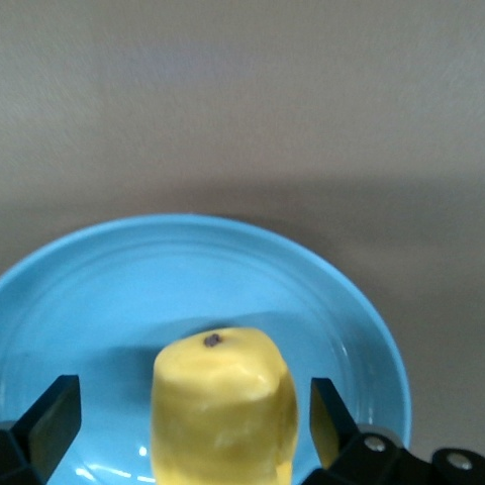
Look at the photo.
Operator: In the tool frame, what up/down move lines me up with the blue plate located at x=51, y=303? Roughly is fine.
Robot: up 3 cm
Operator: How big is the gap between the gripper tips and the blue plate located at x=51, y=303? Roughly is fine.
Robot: 7 cm
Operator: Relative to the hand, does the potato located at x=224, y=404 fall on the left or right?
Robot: right
